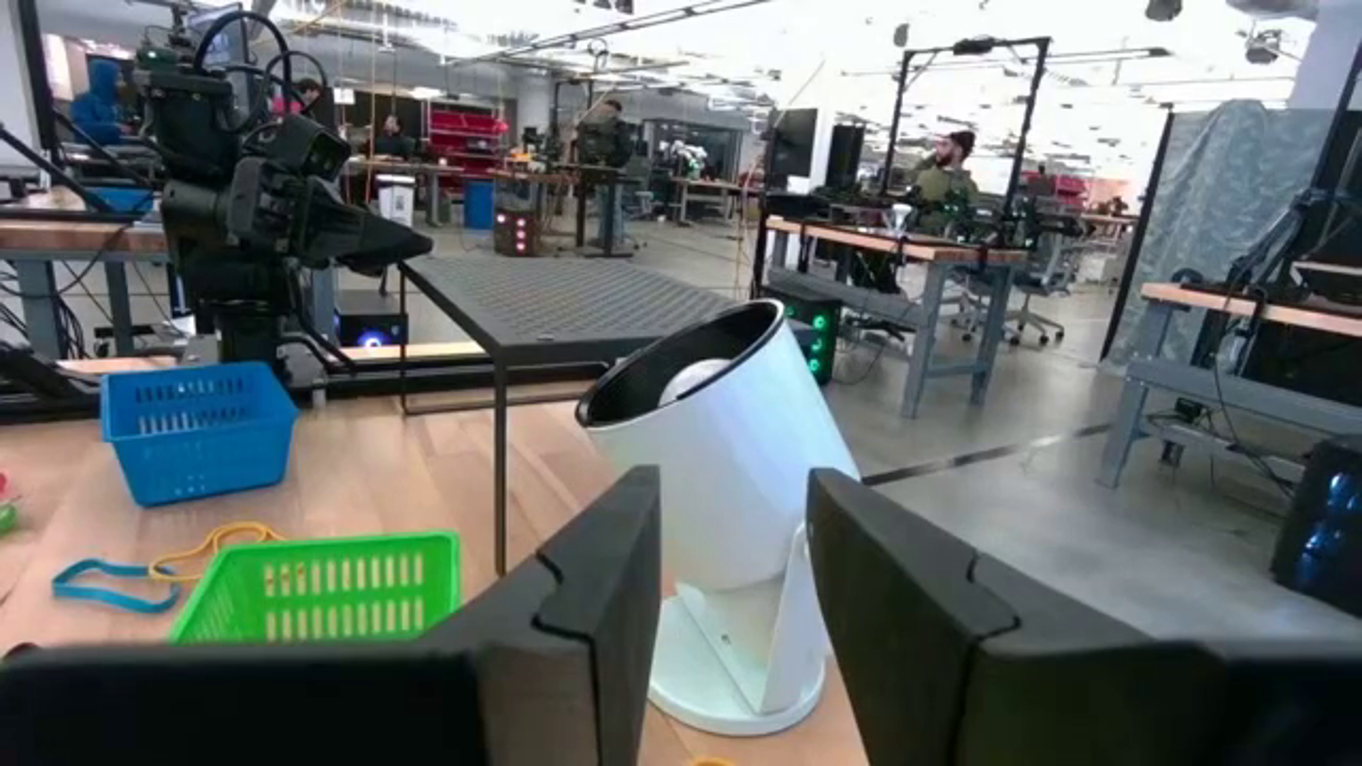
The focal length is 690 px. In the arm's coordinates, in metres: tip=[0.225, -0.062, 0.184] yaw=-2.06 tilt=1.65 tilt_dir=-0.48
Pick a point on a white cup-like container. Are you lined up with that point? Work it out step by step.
White cup-like container: at (713, 511)
Going straight down, the gripper lands: below the picture
Offset right in the picture ≈ 0.011 m
Offset up in the picture ≈ 0.164 m
Picture right, in the arm's axes = (cos(yaw), sin(yaw)) = (cos(-2.06), sin(-2.06)) = (-0.470, -0.883)
Picture up, in the arm's axes = (-sin(yaw), cos(yaw)) = (0.883, -0.470)
Move = offset right · picture right + offset up · picture up = 0.011 · (-0.470, -0.883) + 0.164 · (0.883, -0.470) = (0.140, -0.087) m
New position = tip + move = (0.225, -0.062) + (0.140, -0.087) = (0.365, -0.149) m
Distance to move = √(0.140² + (-0.087)²) = 0.165 m
Lined up (within 0.02 m)? 0.165 ≥ 0.02, so no
